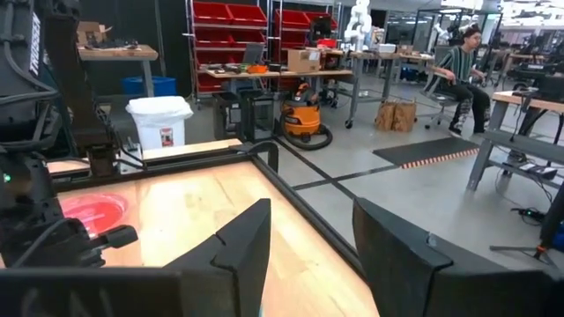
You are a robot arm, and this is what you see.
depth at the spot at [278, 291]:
42 centimeters
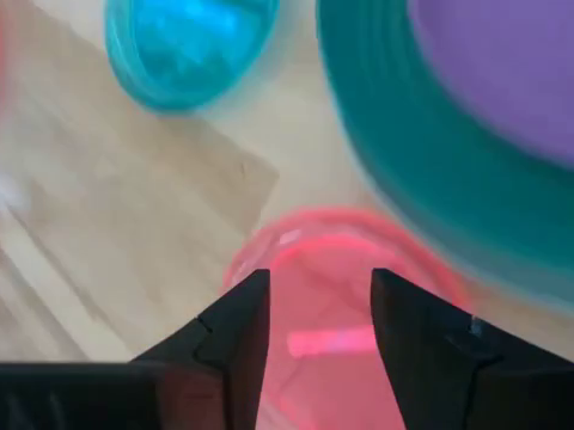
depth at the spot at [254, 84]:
25 centimeters
